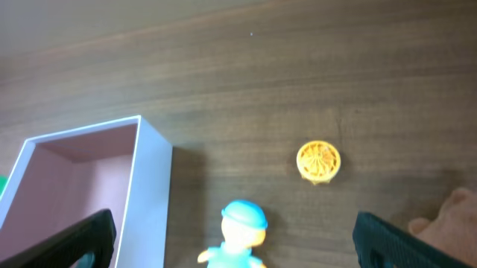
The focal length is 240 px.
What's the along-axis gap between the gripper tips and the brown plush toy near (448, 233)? around 7.8 centimeters
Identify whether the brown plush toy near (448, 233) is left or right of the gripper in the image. right
